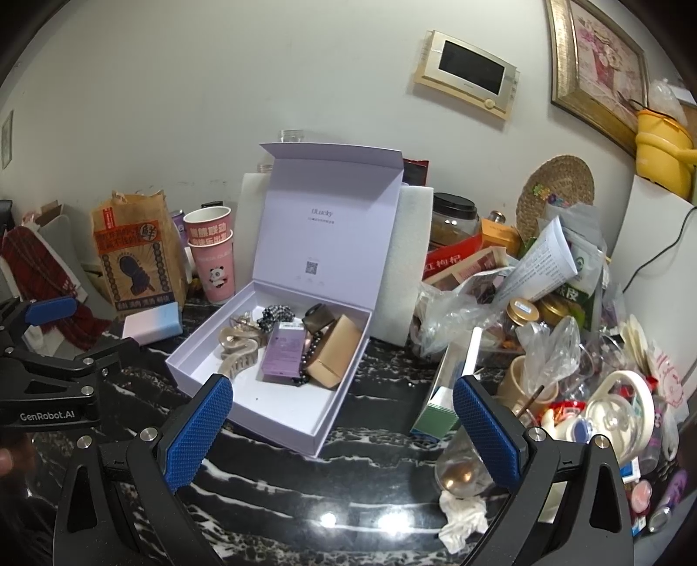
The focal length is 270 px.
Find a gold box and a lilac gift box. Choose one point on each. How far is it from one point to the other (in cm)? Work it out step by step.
Gold box: at (327, 366), depth ≈ 33.1 cm
Lilac gift box: at (330, 207), depth ≈ 40.4 cm
Gap in the image plane ≈ 22.8 cm
Depth gap = 40.4 − 33.1 = 7.3 cm
Straight-line distance = √(gap in the image plane² + depth gap²) = √(22.8² + 7.3²) = 23.9 cm
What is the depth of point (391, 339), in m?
0.43
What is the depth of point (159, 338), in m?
0.38
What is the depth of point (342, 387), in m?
0.31
